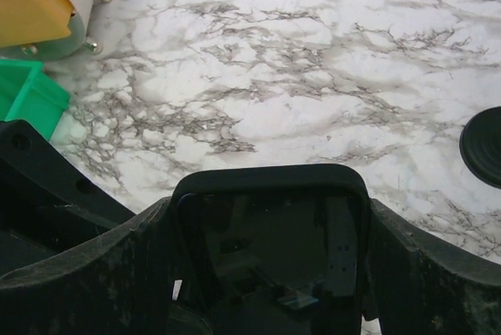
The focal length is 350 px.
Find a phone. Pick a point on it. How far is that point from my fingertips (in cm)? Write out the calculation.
Where the fingertips would meet: pixel (272, 207), depth ≈ 14.9 cm
Phone: pixel (275, 237), depth ≈ 12.9 cm
Ahead = object depth - fingertip depth = 12.9 - 14.9 = -2.0 cm
Right of the fingertips ≈ 0.2 cm
Down from the fingertips ≈ 0.8 cm
Distance = √(ahead² + right² + down²) = √((-2.0)² + 0.2² + 0.8²) = 2.2 cm
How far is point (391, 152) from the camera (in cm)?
46.5
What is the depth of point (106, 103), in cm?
57.2
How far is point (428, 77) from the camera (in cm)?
50.0
